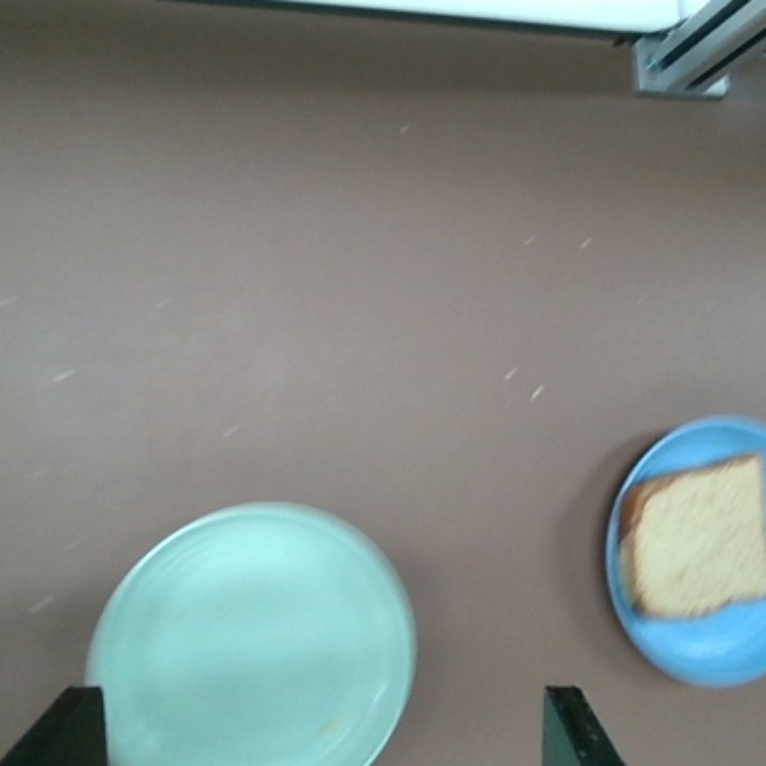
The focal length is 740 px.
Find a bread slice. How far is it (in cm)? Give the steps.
Pixel: (694, 527)
Edge pixels: (687, 472), (702, 615)
Apparent size = √((702 - 687)² + (615 - 472)²) = 144 px
Real size ≈ 10.7 cm
Distance = focal length · real size / apparent size = 740 · 10.7 / 144 = 55.0 cm
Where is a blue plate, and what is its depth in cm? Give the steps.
Pixel: (740, 642)
Edge pixels: (719, 418), (719, 684)
Apparent size = 684 - 418 = 266 px
Real size ≈ 20.3 cm
Distance = focal length · real size / apparent size = 740 · 20.3 / 266 = 56.5 cm
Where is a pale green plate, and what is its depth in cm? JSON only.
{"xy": [249, 661], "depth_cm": 48.2}
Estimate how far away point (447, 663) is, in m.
0.525
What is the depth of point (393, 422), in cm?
52.3
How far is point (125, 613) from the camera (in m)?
0.458
